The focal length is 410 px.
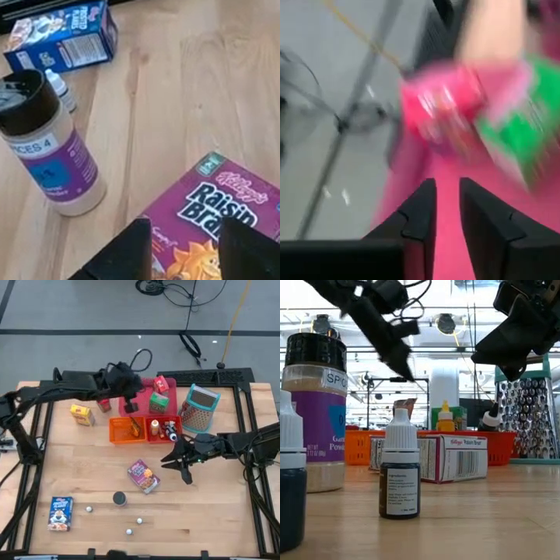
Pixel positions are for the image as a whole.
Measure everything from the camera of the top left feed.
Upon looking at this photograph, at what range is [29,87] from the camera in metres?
0.259

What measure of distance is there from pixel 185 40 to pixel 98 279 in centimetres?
41.5

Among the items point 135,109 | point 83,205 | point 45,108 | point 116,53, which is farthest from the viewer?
point 116,53

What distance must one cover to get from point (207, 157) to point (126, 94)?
0.175 m

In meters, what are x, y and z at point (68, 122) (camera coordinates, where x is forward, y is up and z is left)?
(0.278, 0.012, 0.049)

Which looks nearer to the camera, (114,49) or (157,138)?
(157,138)

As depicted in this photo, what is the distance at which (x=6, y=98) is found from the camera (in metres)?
0.257

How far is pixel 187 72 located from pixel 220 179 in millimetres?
190

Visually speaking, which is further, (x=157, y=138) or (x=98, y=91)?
(x=98, y=91)

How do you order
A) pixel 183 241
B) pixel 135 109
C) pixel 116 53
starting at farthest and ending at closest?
pixel 116 53 > pixel 135 109 > pixel 183 241

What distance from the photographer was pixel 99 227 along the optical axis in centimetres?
30.3

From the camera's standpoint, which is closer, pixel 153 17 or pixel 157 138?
pixel 157 138

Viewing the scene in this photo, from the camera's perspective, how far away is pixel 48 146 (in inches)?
10.59

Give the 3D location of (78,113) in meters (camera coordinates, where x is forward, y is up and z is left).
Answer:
(0.417, 0.026, 0.063)

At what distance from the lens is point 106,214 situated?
311 mm

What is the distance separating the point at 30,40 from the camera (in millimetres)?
470

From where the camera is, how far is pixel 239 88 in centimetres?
37.3

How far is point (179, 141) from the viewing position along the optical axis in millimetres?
346

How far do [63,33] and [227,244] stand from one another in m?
0.407

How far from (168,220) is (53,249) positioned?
0.362 feet

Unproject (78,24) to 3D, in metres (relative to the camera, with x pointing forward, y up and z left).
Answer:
(0.465, 0.130, 0.069)

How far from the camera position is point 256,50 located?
0.406m

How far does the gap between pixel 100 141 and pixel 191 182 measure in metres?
0.143
